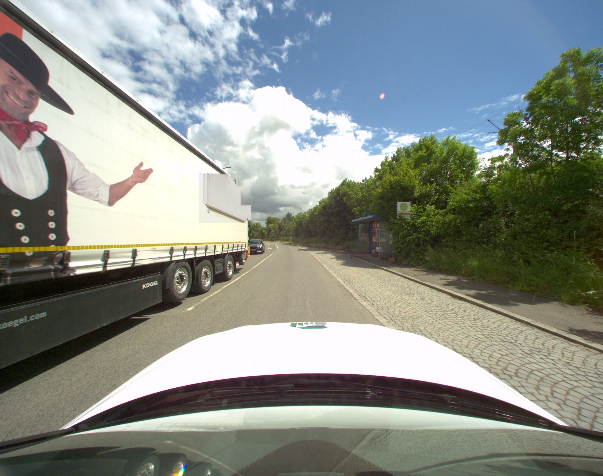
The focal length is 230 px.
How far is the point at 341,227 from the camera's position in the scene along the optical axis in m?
29.3

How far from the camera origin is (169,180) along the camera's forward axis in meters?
4.84

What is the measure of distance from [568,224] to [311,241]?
36.1 meters

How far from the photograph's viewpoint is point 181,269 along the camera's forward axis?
5349mm

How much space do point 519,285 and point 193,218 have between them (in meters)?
9.13

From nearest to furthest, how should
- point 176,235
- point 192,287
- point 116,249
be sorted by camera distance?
point 116,249
point 176,235
point 192,287

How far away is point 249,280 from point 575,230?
10.2 metres

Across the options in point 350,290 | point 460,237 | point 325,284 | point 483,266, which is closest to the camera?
point 350,290

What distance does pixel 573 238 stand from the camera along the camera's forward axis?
650 centimetres

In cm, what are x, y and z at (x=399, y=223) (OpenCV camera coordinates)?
(513, -73, 1236)

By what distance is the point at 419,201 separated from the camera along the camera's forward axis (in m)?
13.1

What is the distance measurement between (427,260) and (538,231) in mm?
4162

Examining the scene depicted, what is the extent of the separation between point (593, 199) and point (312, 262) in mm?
11086

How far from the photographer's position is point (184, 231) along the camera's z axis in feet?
17.6

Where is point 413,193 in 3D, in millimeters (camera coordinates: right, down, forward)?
(6199, -2484, 12980)

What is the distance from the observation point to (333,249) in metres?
25.0

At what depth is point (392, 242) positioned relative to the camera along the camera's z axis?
12.8 meters

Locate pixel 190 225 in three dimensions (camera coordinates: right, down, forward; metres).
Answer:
(-2.86, -0.27, 5.62)

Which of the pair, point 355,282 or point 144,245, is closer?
point 144,245

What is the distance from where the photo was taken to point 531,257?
746cm

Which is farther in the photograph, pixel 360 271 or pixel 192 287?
pixel 360 271

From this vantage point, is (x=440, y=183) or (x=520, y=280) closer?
(x=520, y=280)

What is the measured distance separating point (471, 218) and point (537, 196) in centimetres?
228
